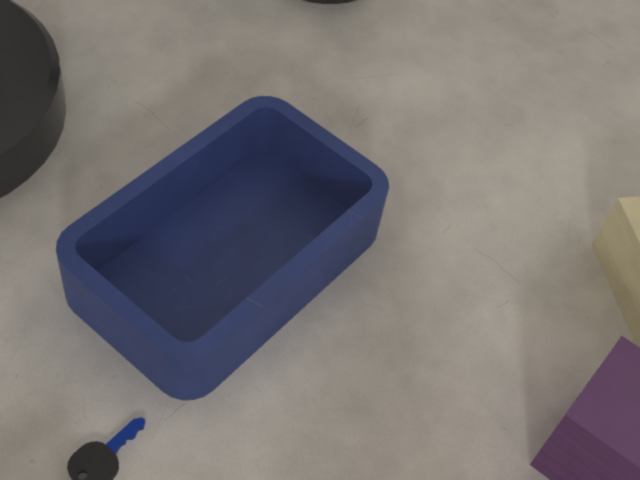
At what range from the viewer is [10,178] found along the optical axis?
431 millimetres

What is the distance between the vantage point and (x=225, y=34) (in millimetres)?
526

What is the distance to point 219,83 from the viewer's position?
0.50 m

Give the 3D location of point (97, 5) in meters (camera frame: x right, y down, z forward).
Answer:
(-0.128, -0.135, 0.529)

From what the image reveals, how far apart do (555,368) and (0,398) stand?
24.1 centimetres

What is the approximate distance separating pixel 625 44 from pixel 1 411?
1.350 ft

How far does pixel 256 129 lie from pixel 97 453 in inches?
6.92

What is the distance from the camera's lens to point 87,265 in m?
0.38

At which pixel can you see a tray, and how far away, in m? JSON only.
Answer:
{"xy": [221, 244], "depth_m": 0.434}

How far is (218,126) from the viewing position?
1.427 feet

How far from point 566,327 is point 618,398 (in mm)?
77

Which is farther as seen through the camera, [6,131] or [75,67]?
[75,67]

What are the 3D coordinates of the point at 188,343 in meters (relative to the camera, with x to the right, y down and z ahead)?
(-0.052, 0.041, 0.364)

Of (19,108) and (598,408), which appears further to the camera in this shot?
(19,108)

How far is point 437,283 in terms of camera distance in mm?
438

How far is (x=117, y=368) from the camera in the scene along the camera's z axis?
0.39 meters

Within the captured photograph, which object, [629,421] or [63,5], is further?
[63,5]

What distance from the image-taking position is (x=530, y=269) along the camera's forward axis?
17.66 inches
